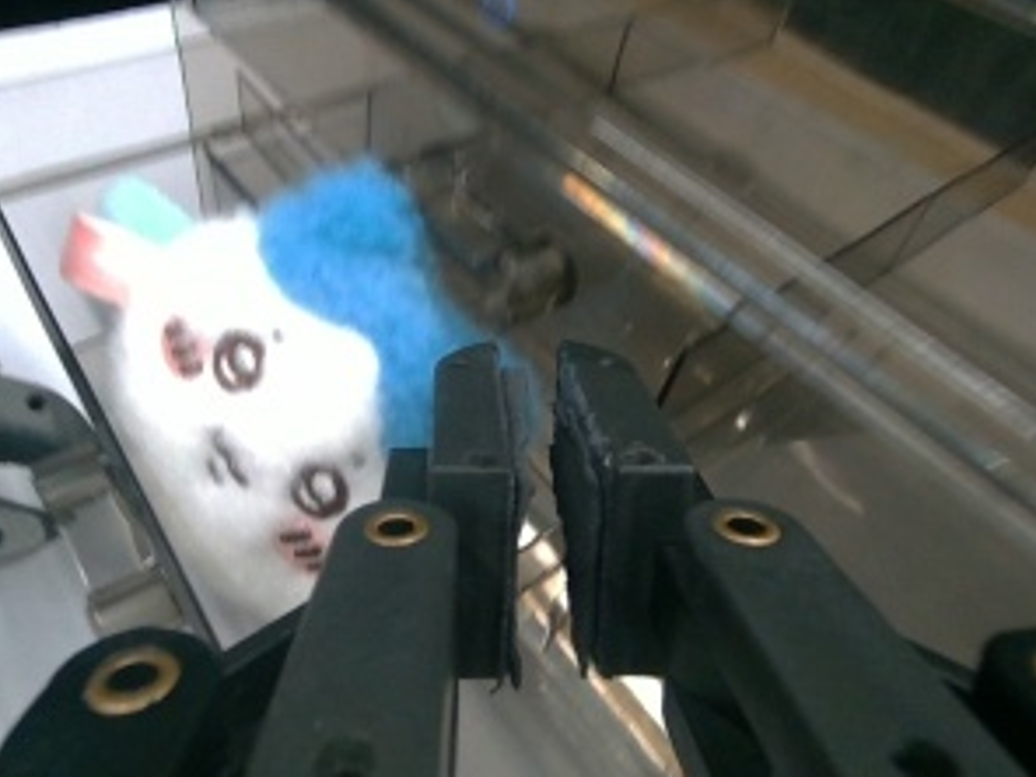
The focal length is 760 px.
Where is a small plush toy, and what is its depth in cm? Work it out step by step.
Position in the image: (292, 323)
Opposite edges: (123, 437), (436, 281)
Size in the image = sqrt((436 - 123)^2 + (437 - 281)^2) = 350 px
Physical size ≈ 4.9 cm
Distance = focal length * physical size / size in the image = 760 * 4.9 / 350 = 10.6 cm
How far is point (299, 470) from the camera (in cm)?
9.7
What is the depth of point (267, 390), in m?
0.099
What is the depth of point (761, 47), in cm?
20.1
